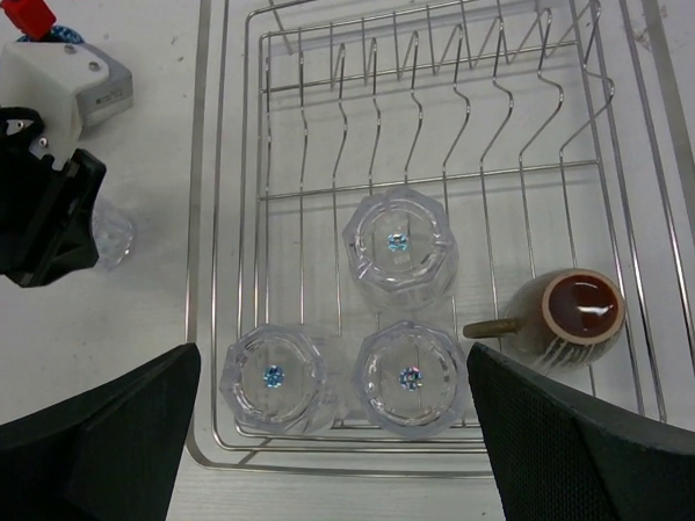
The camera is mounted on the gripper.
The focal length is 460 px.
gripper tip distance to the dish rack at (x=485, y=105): 33.5 centimeters.
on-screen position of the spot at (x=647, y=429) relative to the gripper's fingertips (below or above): Below.
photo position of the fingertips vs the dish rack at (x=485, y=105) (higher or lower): Lower.
